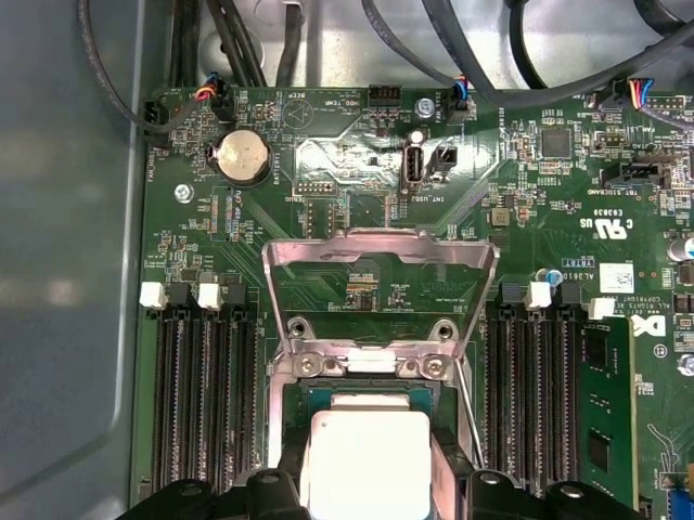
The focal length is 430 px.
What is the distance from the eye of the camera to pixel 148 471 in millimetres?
160

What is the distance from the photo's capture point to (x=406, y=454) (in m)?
0.15

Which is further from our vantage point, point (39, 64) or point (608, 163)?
point (608, 163)

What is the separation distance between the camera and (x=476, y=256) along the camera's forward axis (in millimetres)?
165

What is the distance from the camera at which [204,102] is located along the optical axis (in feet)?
0.56

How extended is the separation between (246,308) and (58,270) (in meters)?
0.06

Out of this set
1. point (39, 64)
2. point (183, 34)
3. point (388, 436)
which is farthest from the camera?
point (183, 34)

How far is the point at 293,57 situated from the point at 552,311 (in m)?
0.15

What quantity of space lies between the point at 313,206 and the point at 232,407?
0.271ft

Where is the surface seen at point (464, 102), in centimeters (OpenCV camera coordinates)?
(4.3, -5.9, 15.5)

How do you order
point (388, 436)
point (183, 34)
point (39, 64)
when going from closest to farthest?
point (39, 64), point (388, 436), point (183, 34)

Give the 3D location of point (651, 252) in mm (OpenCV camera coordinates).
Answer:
(119, -4, 165)

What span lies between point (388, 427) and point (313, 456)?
1.11 inches

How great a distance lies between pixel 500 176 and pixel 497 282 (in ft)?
0.14

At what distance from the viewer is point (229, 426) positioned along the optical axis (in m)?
0.16

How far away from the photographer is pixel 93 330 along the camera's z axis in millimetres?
143

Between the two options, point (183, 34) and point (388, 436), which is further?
point (183, 34)

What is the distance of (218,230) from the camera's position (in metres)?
0.17

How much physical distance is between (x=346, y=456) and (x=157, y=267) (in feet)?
0.33

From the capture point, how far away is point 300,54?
0.620 ft

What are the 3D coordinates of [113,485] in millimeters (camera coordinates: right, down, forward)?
(-84, 80, 154)

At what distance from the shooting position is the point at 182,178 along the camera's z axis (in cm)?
17.0
